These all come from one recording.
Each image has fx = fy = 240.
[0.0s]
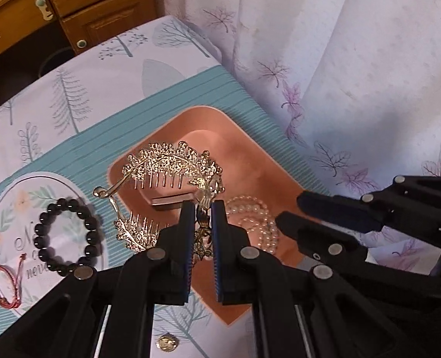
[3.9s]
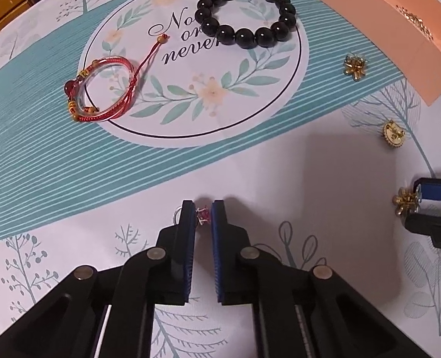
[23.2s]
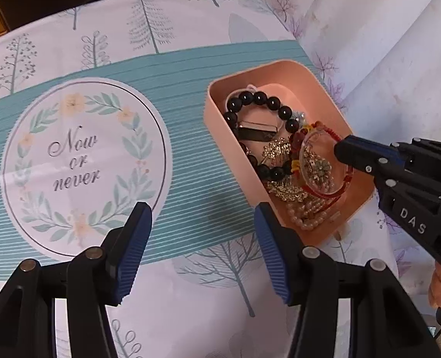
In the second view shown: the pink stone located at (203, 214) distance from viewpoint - 5.3 inches
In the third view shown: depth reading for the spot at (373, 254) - 9.8 inches
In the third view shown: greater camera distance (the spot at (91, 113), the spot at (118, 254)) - the spot at (91, 113)
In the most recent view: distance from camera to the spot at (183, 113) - 9.7 inches
